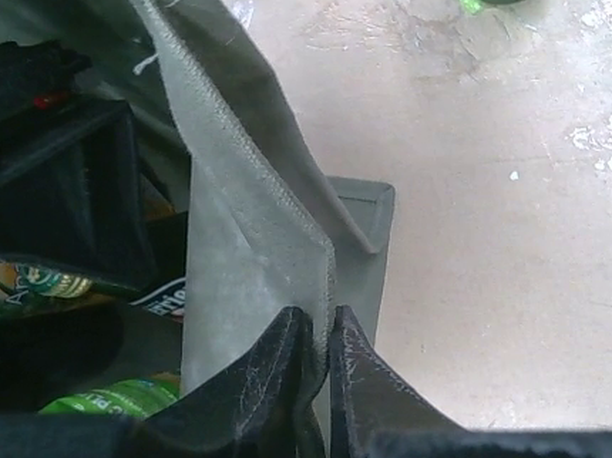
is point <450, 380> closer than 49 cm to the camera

yes

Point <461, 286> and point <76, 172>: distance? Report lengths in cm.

24.4 cm

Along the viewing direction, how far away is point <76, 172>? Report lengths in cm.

18.9 cm

